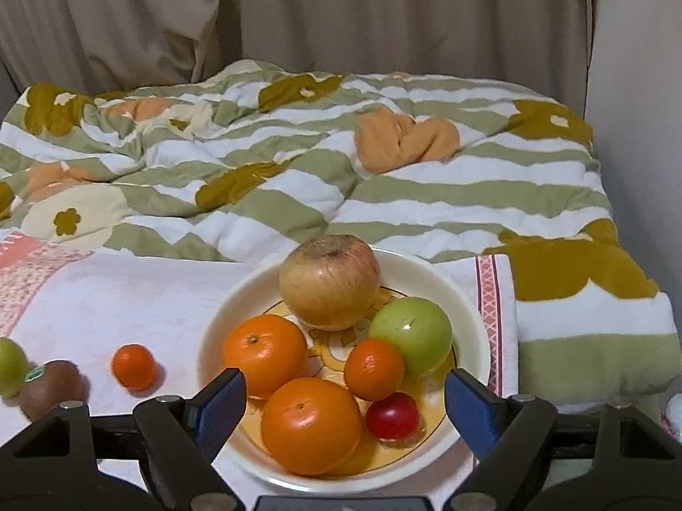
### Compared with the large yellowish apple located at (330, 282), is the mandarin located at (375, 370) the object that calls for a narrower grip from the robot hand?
yes

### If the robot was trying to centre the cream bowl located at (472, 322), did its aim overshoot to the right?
no

